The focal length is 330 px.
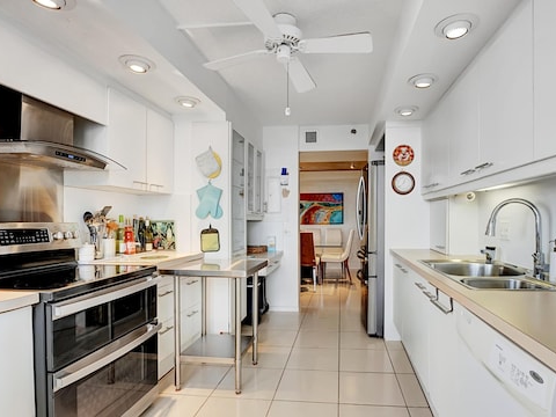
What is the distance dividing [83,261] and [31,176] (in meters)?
0.63

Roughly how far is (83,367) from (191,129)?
2217 mm

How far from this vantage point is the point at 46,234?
2.16 m

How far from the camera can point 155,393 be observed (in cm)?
216

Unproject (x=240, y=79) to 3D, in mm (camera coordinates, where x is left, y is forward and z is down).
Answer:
(334, 3019, -1178)

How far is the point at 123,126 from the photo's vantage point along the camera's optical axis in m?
2.50

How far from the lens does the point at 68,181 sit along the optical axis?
2.37 meters

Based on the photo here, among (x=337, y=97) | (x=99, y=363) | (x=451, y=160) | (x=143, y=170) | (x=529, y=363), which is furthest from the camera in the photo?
(x=337, y=97)

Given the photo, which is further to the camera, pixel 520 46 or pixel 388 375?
pixel 388 375

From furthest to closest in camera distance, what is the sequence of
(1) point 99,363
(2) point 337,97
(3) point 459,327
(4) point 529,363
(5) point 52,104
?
(2) point 337,97 → (5) point 52,104 → (1) point 99,363 → (3) point 459,327 → (4) point 529,363

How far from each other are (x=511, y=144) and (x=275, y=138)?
3.30m

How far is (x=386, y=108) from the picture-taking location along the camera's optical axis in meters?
2.85

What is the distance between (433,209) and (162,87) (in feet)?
8.55

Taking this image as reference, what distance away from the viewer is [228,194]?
3175 mm

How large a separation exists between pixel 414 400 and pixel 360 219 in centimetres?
206

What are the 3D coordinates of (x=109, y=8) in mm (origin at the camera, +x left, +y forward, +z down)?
(766, 1558, -915)

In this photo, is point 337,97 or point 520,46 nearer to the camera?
point 520,46

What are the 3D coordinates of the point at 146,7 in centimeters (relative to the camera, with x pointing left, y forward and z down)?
(70, 182, -108)

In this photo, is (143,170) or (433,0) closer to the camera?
(433,0)

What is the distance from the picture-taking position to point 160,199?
3.22 meters

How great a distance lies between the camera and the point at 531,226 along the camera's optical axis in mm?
1769

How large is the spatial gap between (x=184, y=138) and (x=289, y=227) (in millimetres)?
1802

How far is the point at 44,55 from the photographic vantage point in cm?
186
